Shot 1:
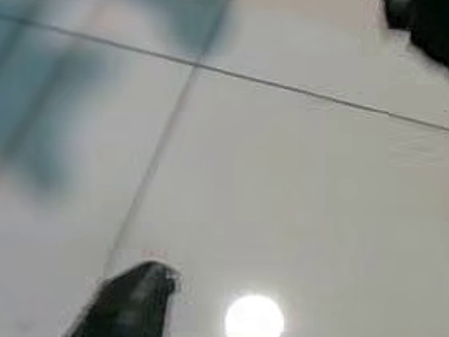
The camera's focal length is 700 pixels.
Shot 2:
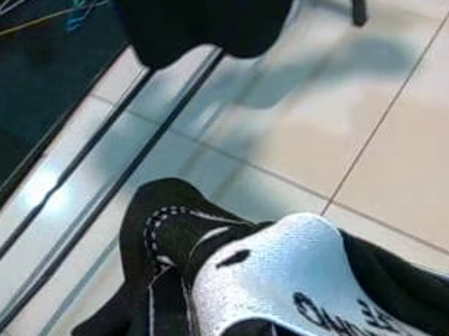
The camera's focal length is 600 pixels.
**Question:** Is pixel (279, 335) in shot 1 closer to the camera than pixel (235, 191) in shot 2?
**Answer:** Yep

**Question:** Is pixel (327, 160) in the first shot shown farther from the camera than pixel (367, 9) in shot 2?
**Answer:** Nope

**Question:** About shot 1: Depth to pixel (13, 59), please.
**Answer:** 107.7 cm

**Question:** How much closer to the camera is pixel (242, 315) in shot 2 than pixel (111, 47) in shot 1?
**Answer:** 98.2 cm

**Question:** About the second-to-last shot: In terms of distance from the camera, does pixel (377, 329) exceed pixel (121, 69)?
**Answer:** Nope

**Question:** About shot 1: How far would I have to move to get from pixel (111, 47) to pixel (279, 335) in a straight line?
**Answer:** 50.1 cm

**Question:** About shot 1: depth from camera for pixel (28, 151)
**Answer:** 100.0 cm

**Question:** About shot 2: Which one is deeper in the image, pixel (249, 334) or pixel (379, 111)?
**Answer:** Pixel (379, 111)

